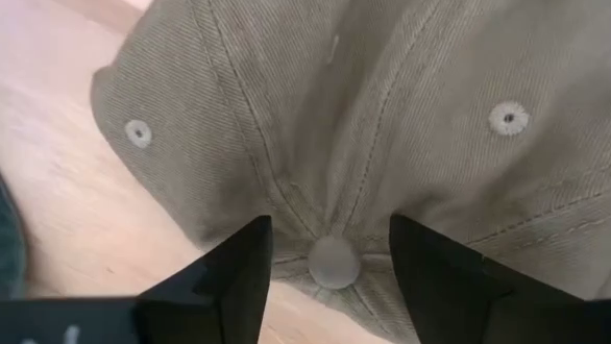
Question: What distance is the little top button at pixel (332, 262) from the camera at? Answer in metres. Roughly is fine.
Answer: Its depth is about 0.11 m.

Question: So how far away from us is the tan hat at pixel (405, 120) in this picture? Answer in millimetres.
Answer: Looks like 96 mm.

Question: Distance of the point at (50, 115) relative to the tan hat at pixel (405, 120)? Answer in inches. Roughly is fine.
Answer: Close to 6 in.

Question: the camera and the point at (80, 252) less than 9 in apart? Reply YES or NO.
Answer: YES

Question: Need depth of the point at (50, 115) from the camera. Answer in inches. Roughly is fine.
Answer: 6 in.

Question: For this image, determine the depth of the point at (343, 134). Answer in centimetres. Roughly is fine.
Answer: Close to 11 cm.

